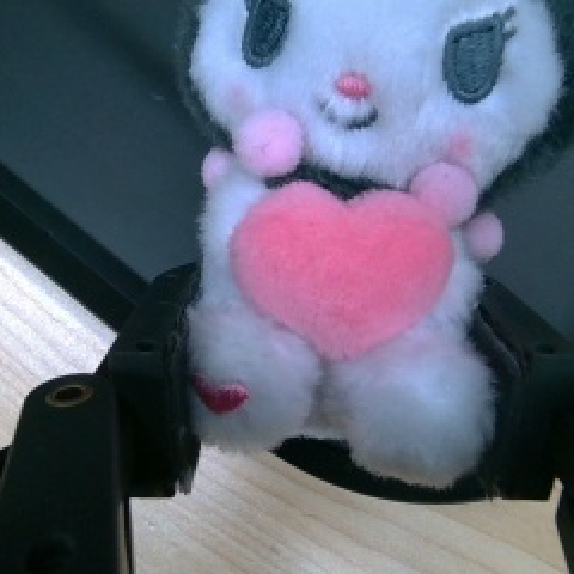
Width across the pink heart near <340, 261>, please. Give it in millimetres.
My estimate is 25 mm.
